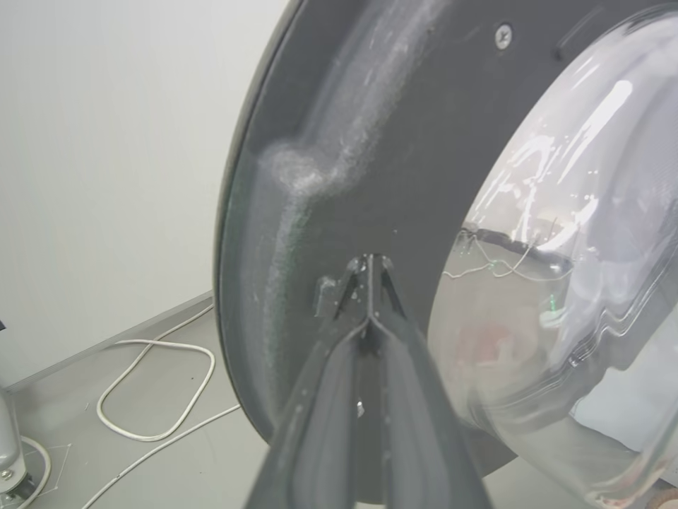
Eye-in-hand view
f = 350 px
Prompt: What's the depth of point (195, 347) in this frame (centimetres)? Use a full sentence.
Response: Along the camera's viewing axis, point (195, 347) is 91.0 centimetres out.

Prompt: Am I right that point (221, 402) is closer to the camera than point (228, 475), or not?
Response: Nope

Prompt: Camera distance of point (92, 420) (centimetres)? Use a full sentence.
Response: The estimated depth of point (92, 420) from the camera is 76.1 centimetres.

Prompt: Estimate how far from the lens point (127, 343) is. (Unit: centimetres) Use a full sentence.
Response: The estimated depth of point (127, 343) from the camera is 94.8 centimetres.

